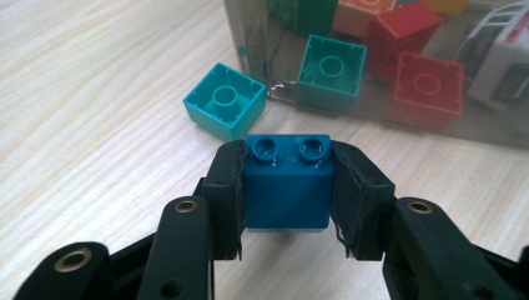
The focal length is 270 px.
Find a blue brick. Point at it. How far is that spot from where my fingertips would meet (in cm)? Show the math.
Where the fingertips would meet: at (287, 168), depth: about 11.4 cm
Blue brick: at (225, 103), depth: about 14.9 cm
Forward = object depth - fingertip depth = 14.9 - 11.4 = 3.5 cm
Right of the fingertips: about -3.1 cm
Down from the fingertips: about -3.3 cm
Total distance = sqrt(forward^2 + right^2 + down^2) = sqrt(3.5^2 + (-3.1)^2 + (-3.3)^2) = 5.7 cm
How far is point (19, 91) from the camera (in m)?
0.173
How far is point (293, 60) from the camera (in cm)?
13.2
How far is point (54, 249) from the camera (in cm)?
13.0
